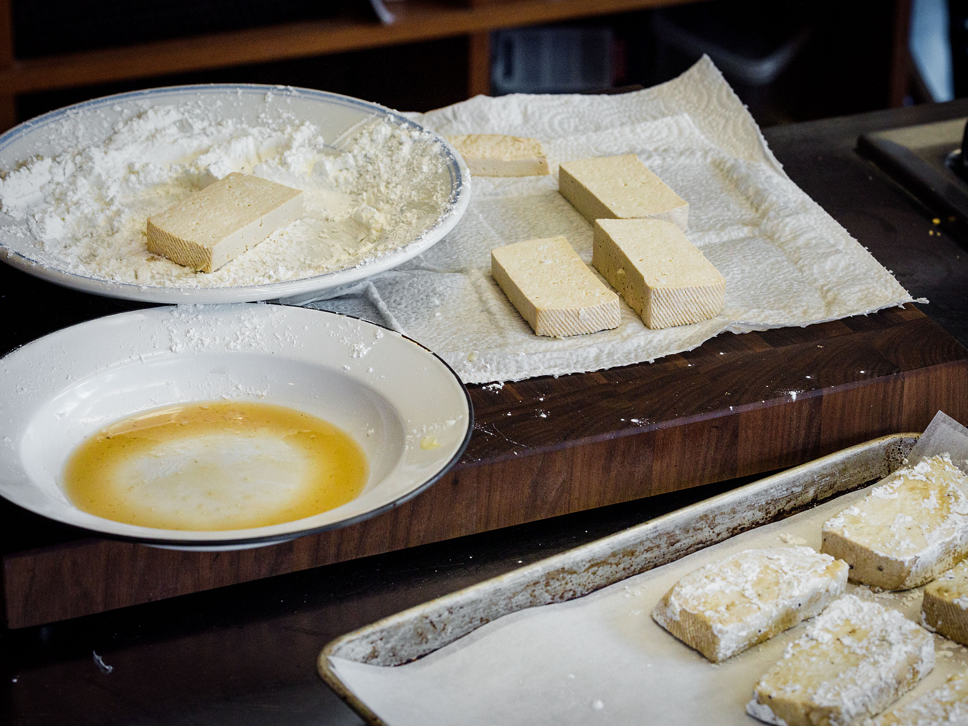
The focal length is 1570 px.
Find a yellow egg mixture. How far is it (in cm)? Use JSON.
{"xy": [214, 468], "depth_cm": 70.3}
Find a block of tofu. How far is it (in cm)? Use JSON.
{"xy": [749, 597], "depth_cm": 67.3}
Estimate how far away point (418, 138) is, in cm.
95.9
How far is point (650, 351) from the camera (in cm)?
83.5
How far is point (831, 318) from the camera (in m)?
0.87
